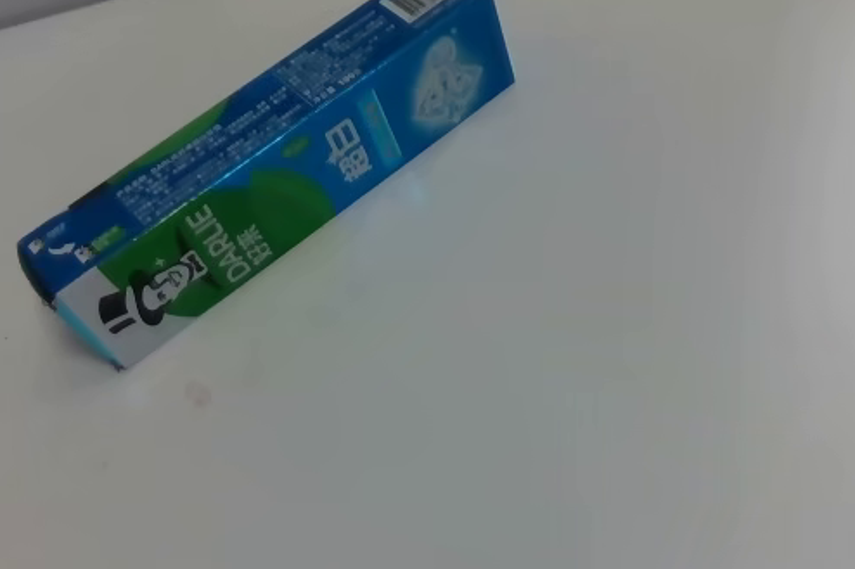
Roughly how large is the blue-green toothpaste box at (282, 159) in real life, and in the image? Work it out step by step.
Actual size ≈ 25.1 cm
Opposite edges: (59, 314), (496, 12)
Size in pixels = √((496 − 59)² + (314 − 12)²) = 531 px
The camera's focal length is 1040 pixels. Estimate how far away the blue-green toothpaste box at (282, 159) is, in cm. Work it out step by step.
Distance from the camera = focal length × actual size ÷ size in pixels = 1040 × 25.1 ÷ 531 = 49.2 cm
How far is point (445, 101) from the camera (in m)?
0.532
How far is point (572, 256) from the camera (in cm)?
48.7
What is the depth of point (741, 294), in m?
0.463
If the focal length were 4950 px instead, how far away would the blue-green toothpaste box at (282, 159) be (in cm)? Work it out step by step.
Distance from the camera = focal length × actual size ÷ size in pixels = 4950 × 25.1 ÷ 531 = 234.0 cm
